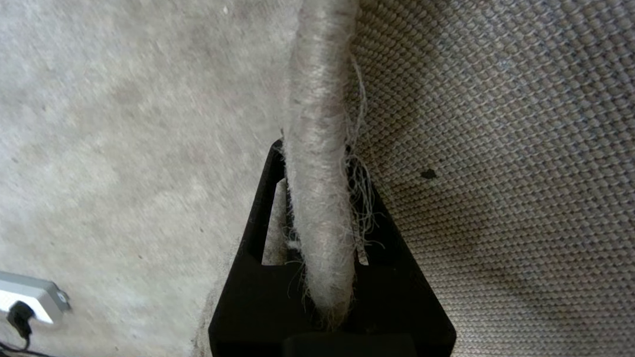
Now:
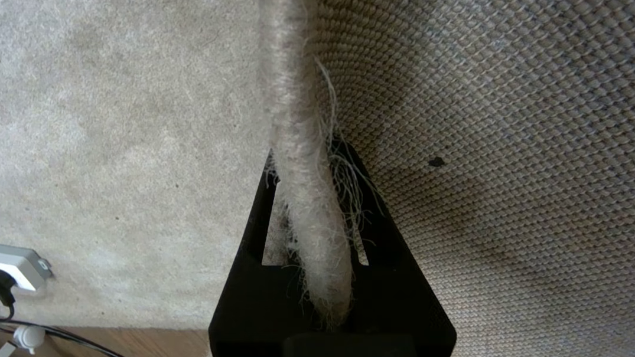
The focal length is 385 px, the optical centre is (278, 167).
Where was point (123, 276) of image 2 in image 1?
[140, 313]
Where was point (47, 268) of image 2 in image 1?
[65, 301]
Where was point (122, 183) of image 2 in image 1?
[148, 225]
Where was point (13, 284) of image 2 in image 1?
[31, 315]
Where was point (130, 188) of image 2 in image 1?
[155, 230]
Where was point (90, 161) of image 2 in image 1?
[119, 203]
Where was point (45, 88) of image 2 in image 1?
[84, 135]
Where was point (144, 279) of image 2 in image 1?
[161, 317]
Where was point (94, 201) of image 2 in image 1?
[119, 240]
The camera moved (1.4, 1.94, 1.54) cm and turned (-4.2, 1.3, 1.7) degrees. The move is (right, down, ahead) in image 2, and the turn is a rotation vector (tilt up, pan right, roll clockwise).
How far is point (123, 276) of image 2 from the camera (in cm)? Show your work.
Match in image 1: (140, 313)
Lens distortion: small
Without the rotation = (140, 313) rotated by (4.2, -1.3, -1.7) degrees = (138, 287)
Disparity in x = 138 − 123 = 15 px
Pixels from centre = 138 − 278 = -140 px
Depth = (focal length × move right − pixels from centre × move ahead) ÷ disparity = (385 × 1.4 − (-140) × 1.54) ÷ 15 = (539 − (-215.6)) ÷ 15 = 754.6 ÷ 15 = 50.3 cm
